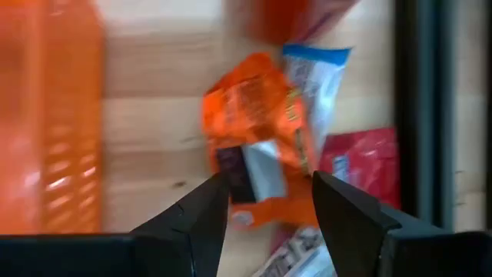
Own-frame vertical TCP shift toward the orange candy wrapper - Up
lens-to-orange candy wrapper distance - 5 inches
